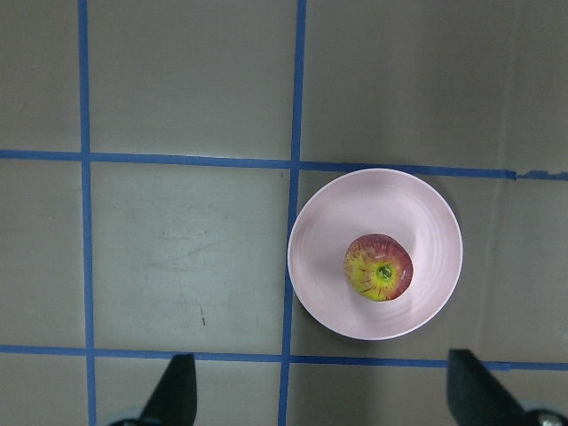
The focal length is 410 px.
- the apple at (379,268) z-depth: 420 mm
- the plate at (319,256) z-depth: 489 mm
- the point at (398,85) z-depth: 466 mm
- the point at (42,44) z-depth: 454 mm
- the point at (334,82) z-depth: 465 mm
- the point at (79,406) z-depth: 519 mm
